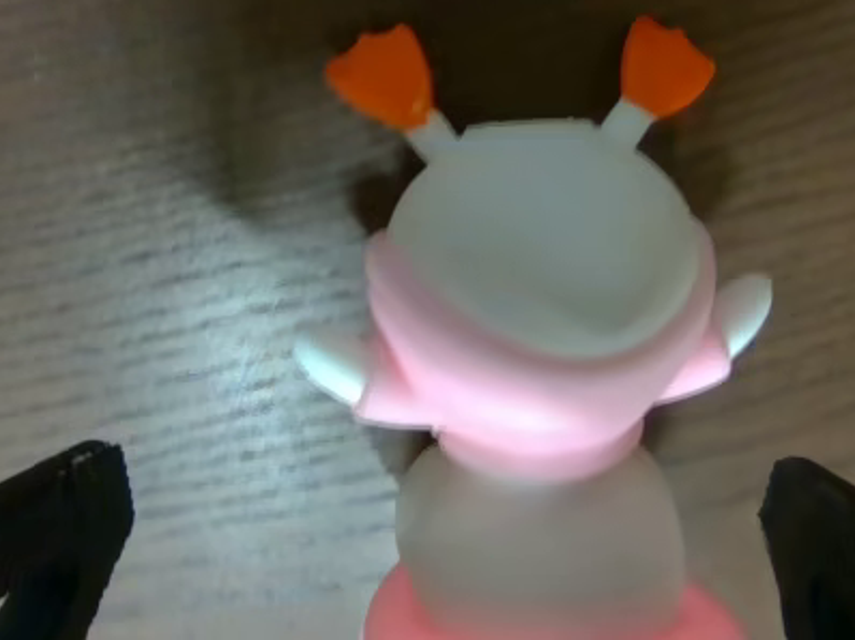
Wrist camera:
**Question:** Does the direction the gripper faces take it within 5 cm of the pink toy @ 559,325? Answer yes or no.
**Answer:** yes

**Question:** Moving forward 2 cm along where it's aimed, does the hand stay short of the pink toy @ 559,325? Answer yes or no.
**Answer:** no

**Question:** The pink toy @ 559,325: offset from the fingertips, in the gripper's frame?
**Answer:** right: 1.6 cm, then up: 2.4 cm, then forward: 0.8 cm

